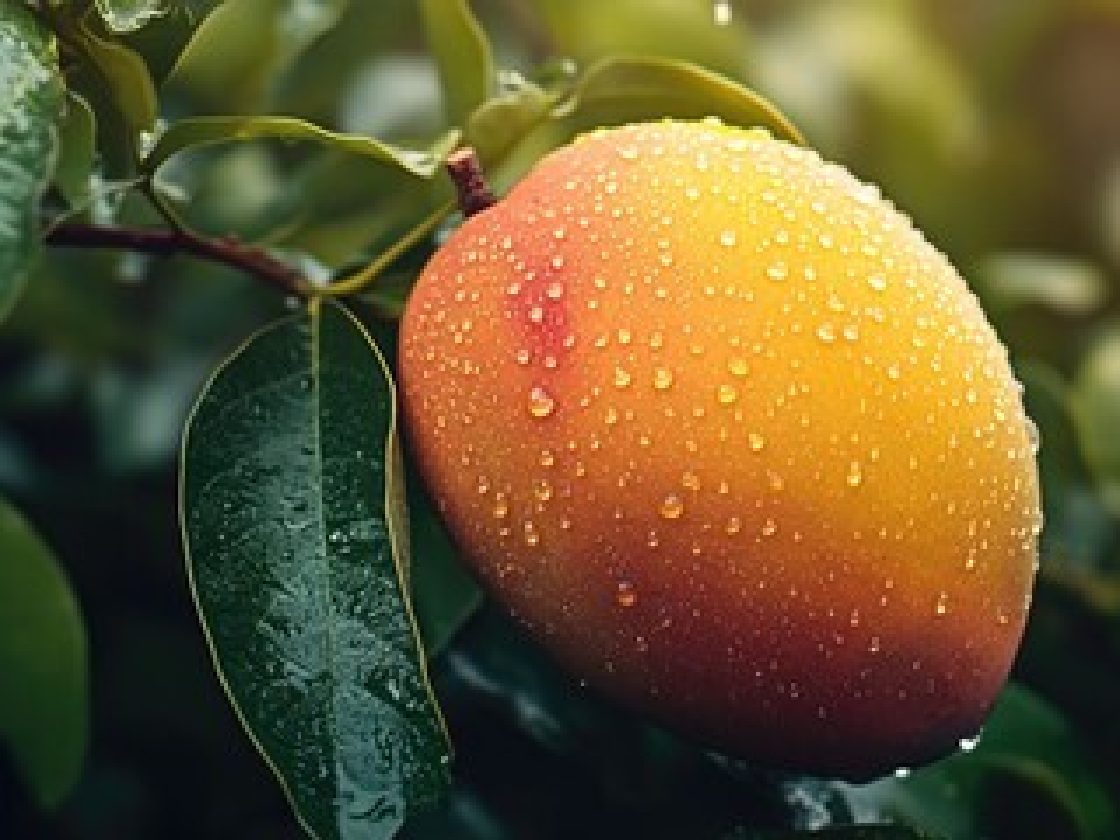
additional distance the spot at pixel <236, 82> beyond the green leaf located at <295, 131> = 7 in
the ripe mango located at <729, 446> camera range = 20 in
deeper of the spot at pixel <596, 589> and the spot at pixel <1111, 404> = the spot at pixel <1111, 404>
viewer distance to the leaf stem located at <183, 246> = 22 in
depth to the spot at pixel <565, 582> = 20 in
